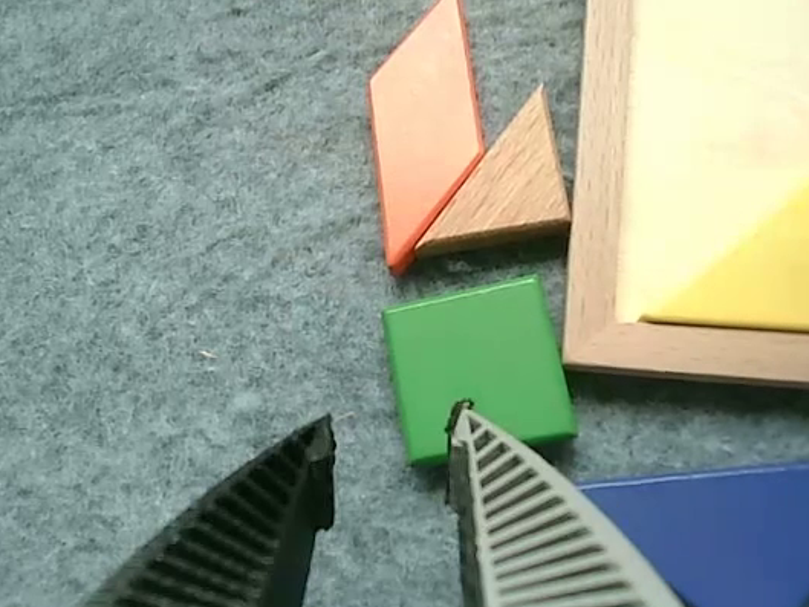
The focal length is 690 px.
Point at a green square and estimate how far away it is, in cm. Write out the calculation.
Pixel: (476, 369)
Endpoints: (394, 390), (560, 355)
Apparent size = √((560 - 394)² + (390 - 355)²) = 170 px
Physical size ≈ 3.5 cm
Depth = focal length · physical size / apparent size = 690 · 3.5 / 170 = 14.2 cm
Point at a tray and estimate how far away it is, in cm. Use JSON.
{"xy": [606, 170], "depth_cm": 14.9}
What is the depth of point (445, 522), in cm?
14.8
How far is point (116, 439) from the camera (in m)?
0.171
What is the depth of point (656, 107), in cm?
15.6
